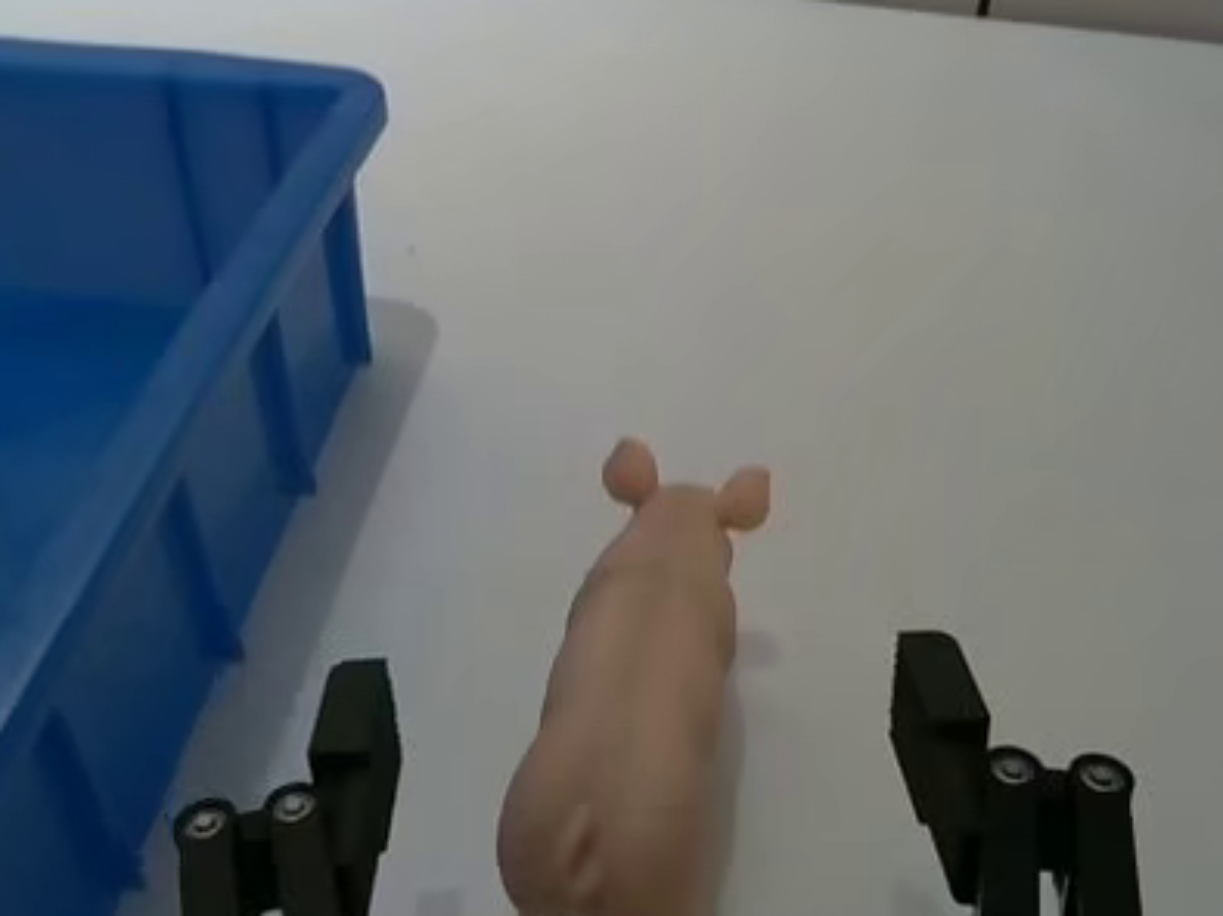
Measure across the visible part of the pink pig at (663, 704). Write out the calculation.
Physical size ≈ 2.9 cm
Edge pixels: (548, 689), (732, 714)
Size in the image = √((732 − 548)² + (714 − 689)²) = 186 px
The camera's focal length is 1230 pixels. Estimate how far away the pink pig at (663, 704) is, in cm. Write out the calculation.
Distance = focal length × physical size ÷ size in the image = 1230 × 2.9 ÷ 186 = 19.2 cm
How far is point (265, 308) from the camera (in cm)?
21.9
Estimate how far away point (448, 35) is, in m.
0.460
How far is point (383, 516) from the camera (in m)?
0.275
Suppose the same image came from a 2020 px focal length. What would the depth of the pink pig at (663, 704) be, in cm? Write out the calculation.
Distance = focal length × physical size ÷ size in the image = 2020 × 2.9 ÷ 186 = 31.5 cm
